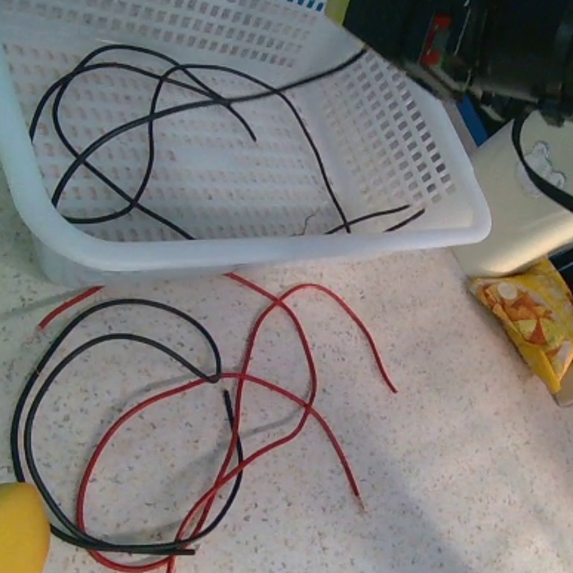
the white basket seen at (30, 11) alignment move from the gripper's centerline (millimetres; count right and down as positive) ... (-200, -76)
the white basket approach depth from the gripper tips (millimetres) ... 354
